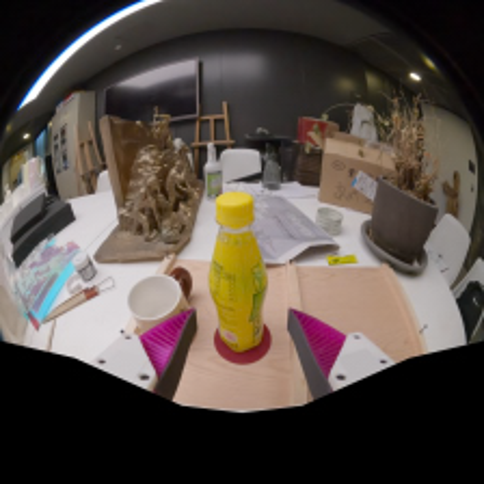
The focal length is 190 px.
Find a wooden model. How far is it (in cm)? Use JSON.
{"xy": [156, 191], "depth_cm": 47.0}
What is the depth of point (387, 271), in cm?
36.4
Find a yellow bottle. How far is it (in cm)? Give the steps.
Position in the image: (238, 279)
Opposite edges: (210, 272), (264, 272)
Span in the image = 264 - 210 = 54 px
Physical span ~ 5.1 cm
Depth = focal length * physical span / span in the image = 190 * 5.1 / 54 = 17.9 cm
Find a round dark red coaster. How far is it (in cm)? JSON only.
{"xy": [260, 351], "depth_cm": 25.1}
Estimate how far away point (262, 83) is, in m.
1.66
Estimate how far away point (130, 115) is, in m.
1.74
